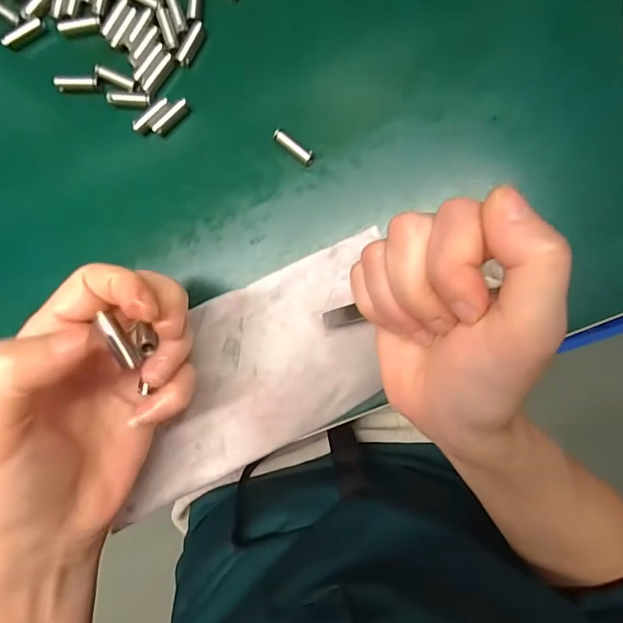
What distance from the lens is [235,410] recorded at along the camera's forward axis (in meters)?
0.236

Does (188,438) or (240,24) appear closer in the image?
(188,438)

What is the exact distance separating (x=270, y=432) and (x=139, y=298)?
0.100 m

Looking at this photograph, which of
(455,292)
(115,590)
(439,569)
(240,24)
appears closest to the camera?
(455,292)

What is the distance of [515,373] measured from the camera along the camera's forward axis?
13.0cm

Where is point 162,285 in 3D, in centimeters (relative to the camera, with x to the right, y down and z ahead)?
(-6.4, -1.2, 19.2)

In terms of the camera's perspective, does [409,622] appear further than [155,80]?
No

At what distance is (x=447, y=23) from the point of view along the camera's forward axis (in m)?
0.481

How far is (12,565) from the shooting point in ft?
0.586

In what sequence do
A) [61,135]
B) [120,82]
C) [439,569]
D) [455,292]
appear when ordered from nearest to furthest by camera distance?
1. [455,292]
2. [439,569]
3. [120,82]
4. [61,135]

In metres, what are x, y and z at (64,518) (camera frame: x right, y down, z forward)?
(-0.095, 0.080, 0.181)

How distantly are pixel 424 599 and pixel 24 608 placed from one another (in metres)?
0.173

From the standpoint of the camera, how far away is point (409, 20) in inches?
19.80

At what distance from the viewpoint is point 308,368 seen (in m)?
0.232

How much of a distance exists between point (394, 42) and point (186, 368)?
521 mm

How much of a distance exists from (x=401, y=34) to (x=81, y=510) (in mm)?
584

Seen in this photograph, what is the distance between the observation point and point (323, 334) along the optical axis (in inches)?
9.21

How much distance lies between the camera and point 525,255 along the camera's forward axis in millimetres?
119

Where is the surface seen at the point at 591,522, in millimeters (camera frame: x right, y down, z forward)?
(144, 108, 214)

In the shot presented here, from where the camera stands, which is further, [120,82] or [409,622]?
[120,82]

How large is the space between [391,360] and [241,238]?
115 mm

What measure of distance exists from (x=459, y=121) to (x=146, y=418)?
51.3 cm

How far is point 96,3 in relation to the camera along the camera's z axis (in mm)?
249
